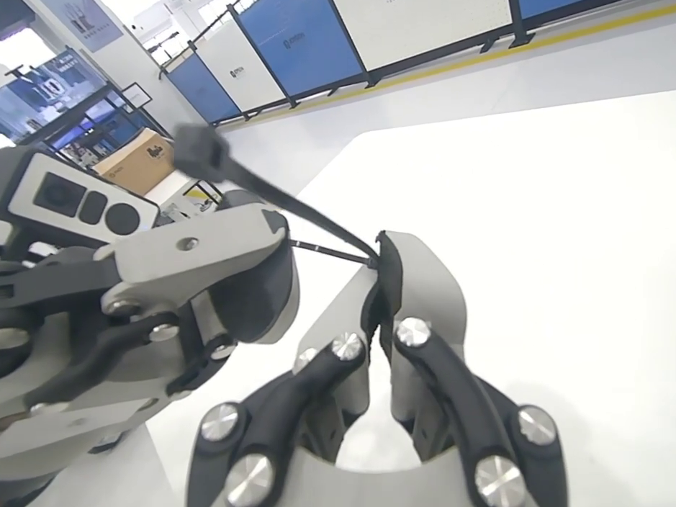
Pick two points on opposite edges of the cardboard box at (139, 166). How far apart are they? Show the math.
True span ~ 21.2 cm
Edges: (124, 145), (153, 186)
Apparent span = sqrt((153 - 124)**2 + (186 - 145)**2) = 50 px
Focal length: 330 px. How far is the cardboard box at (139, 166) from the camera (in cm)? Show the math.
Depth = focal length * true span / apparent span = 330 * 21.2 / 50 = 139.9 cm
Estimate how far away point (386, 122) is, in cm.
219.1
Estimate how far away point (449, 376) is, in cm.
7.7
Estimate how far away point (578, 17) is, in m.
1.869
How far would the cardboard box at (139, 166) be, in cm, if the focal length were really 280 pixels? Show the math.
Depth = focal length * true span / apparent span = 280 * 21.2 / 50 = 118.7 cm
